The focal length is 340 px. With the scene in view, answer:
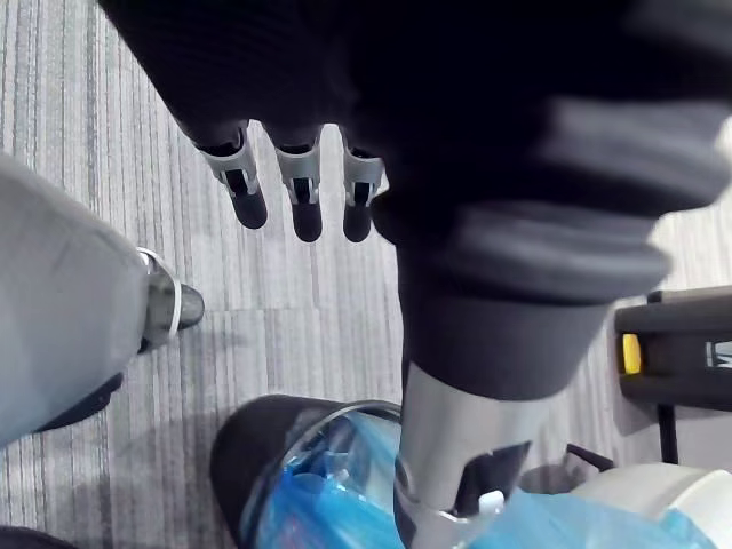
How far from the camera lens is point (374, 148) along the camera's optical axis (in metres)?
0.062

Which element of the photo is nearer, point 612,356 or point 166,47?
point 166,47

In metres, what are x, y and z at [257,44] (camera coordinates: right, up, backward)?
(-0.020, 0.041, -0.059)

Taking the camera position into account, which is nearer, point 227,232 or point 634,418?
point 227,232

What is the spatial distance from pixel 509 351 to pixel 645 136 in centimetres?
3.7

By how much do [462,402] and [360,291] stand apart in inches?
20.08

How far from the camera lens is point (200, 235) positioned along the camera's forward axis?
0.461m

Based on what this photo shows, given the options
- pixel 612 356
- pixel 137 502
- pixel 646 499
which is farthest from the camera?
pixel 612 356

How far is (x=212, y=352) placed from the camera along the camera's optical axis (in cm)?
45.5

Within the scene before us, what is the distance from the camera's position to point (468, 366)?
65 millimetres

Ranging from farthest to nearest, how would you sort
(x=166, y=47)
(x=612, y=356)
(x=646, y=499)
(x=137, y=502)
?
(x=612, y=356), (x=646, y=499), (x=137, y=502), (x=166, y=47)

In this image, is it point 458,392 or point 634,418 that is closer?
point 458,392

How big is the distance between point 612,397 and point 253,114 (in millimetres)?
1247

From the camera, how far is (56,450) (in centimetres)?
37.0

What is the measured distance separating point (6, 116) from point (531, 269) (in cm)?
56.9

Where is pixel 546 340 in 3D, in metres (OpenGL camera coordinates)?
(0.030, -0.010, -0.061)

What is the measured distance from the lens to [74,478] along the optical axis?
375 mm

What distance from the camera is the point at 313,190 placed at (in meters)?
0.159

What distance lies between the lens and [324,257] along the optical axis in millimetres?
550

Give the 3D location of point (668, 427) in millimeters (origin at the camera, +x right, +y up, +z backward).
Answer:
(1057, -506, -1230)

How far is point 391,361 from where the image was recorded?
0.595m

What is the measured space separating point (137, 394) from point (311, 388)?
21.6cm

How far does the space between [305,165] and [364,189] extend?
0.027 metres
